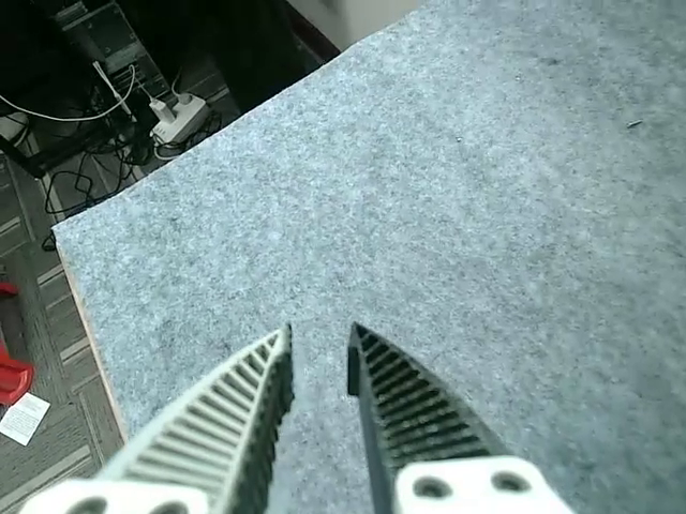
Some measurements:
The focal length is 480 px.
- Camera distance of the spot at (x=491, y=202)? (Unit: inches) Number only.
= 11.5
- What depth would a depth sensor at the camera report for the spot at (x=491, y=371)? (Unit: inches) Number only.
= 10.3
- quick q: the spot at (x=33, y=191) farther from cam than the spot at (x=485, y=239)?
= yes
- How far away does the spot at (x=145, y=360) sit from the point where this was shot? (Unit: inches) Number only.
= 12.0
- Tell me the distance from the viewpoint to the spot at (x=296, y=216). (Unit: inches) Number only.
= 12.6
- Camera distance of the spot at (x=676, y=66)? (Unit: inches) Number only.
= 11.6
